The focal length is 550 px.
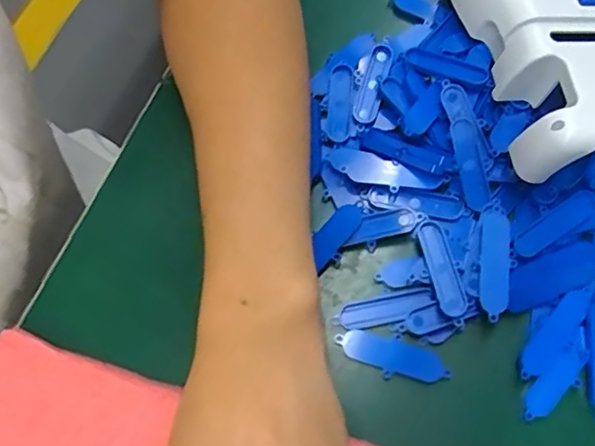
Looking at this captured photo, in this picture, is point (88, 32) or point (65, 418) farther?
point (88, 32)

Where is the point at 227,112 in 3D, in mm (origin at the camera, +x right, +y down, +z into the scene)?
(-34, -56, 281)

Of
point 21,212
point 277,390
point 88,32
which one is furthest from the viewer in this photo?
point 88,32

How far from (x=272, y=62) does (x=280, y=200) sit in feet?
0.233

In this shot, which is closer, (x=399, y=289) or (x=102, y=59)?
(x=399, y=289)

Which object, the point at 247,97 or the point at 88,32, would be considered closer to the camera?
the point at 247,97

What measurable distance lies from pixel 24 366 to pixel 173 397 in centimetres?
7.5

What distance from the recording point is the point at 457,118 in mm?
303

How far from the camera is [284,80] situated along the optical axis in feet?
0.923

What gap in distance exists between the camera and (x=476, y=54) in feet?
1.029

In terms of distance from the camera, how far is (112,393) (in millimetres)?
285

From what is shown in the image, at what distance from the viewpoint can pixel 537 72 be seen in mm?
268

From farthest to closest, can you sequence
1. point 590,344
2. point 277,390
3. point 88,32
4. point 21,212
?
1. point 88,32
2. point 21,212
3. point 590,344
4. point 277,390

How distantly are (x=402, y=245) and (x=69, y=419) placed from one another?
18.6 centimetres

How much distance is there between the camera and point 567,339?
272 mm

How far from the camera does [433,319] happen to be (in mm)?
280

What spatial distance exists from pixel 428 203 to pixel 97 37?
1.630ft

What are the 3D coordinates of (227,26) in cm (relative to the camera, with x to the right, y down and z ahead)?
(-3.4, -9.8, 27.8)

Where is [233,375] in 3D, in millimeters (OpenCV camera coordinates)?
(-24, 61, 231)

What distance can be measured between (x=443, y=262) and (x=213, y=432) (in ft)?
0.463

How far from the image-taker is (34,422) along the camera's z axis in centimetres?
28.3

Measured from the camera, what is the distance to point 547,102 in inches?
11.20

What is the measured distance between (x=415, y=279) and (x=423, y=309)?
0.053 ft
